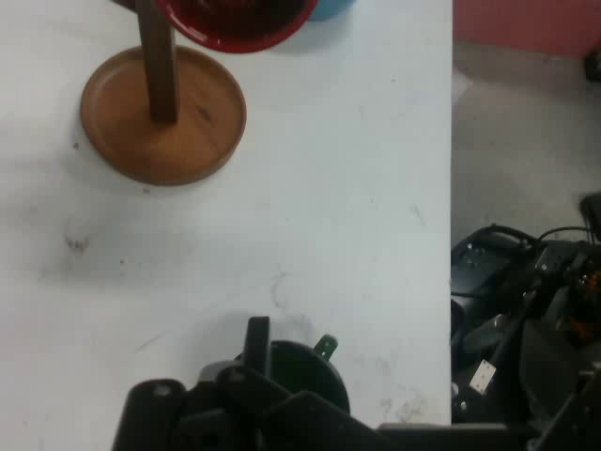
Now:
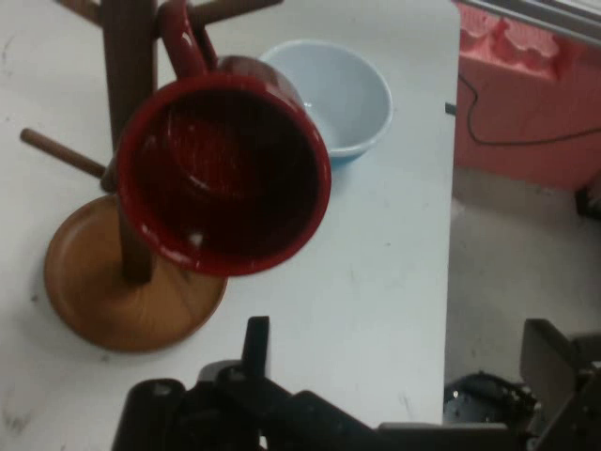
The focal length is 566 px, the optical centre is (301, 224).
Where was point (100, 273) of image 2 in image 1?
[131, 118]
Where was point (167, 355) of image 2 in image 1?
[200, 186]
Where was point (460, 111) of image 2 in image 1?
out of view
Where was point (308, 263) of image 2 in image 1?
[319, 103]
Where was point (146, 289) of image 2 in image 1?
[174, 130]
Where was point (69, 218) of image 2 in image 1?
[95, 72]
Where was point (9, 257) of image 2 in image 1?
[47, 112]
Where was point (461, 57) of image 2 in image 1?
out of view
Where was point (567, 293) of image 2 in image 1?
[577, 156]
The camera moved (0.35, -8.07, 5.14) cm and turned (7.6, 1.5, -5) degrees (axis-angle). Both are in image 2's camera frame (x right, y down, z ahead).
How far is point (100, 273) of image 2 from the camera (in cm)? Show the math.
In image 1: (131, 118)
Lens distortion: small
Without the rotation = (131, 118) rotated by (-7.6, -1.5, 5) degrees = (124, 179)
Disparity in y = 179 - 273 = -94 px
Pixels from centre = 179 - 224 = -45 px
Depth = (focal length * move down - pixels from centre * move ahead) / disparity = (566 * (-8.07) - (-45) * 5.14) / (-94) = (-4567.62 - (-231.3)) / (-94) = -4336.32 / (-94) = 46.1 cm
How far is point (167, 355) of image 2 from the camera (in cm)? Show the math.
In image 1: (200, 186)
Lens distortion: small
Without the rotation = (200, 186) rotated by (-7.6, -1.5, 5) degrees = (185, 252)
Disparity in y = 252 - 355 = -103 px
Pixels from centre = 252 - 224 = 28 px
Depth = (focal length * move down - pixels from centre * move ahead) / disparity = (566 * (-8.07) - 28 * 5.14) / (-103) = (-4567.62 - 143.92) / (-103) = -4711.54 / (-103) = 45.7 cm
